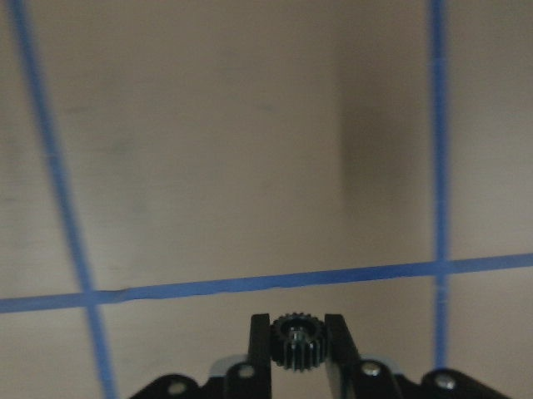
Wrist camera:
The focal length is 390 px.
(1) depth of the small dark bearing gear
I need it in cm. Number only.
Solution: 13.2
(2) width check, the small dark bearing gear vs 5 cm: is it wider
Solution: no
